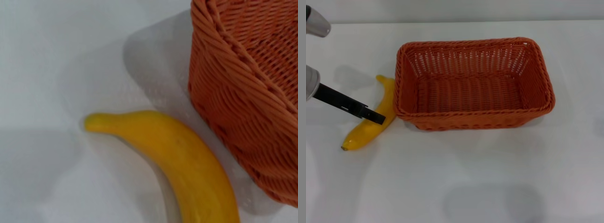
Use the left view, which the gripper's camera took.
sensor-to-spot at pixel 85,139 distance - 23.7 centimeters
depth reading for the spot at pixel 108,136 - 24.1 centimeters
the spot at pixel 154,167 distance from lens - 23.9 centimeters
